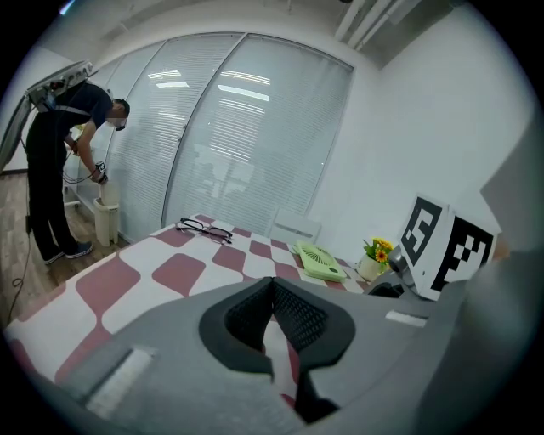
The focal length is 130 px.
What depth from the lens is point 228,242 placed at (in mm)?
316

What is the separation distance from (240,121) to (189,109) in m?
0.451

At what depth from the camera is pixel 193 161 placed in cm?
81.4

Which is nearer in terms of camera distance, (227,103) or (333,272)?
(333,272)

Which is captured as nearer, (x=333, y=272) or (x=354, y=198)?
(x=333, y=272)

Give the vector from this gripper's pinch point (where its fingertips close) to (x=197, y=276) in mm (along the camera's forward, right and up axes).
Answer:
(65, -125, -41)

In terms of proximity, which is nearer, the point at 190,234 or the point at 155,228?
the point at 190,234

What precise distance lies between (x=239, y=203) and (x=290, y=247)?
1.894 ft

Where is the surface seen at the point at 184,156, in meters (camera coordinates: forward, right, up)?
(0.801, -0.651, 0.450)

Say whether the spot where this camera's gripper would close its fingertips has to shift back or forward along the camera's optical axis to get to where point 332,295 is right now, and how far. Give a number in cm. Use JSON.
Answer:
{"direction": "back", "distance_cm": 4.5}

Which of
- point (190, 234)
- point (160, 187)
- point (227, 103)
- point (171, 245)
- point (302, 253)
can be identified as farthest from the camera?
point (160, 187)

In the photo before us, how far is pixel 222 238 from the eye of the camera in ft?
1.064

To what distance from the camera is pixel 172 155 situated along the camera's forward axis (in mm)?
777

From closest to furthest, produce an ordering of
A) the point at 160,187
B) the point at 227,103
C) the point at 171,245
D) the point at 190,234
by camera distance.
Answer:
the point at 171,245
the point at 190,234
the point at 227,103
the point at 160,187

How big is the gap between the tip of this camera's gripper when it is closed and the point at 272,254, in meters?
0.243

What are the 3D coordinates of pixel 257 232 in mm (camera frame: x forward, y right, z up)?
(932, -110, -115)

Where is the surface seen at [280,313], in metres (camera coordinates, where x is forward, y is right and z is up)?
(0.085, 0.006, -0.075)

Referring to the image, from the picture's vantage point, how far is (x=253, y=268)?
256mm

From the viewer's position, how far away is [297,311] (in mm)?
67

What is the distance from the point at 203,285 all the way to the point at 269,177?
0.796 m

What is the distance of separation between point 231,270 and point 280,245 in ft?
0.754

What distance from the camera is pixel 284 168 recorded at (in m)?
0.854

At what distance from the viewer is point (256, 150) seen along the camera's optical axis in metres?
0.823

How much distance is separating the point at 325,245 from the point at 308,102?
42.58 inches

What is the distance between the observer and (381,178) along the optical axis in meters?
0.612

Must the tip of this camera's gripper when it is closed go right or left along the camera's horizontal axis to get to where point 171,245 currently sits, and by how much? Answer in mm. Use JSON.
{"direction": "left", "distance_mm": 207}

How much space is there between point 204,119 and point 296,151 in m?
0.725
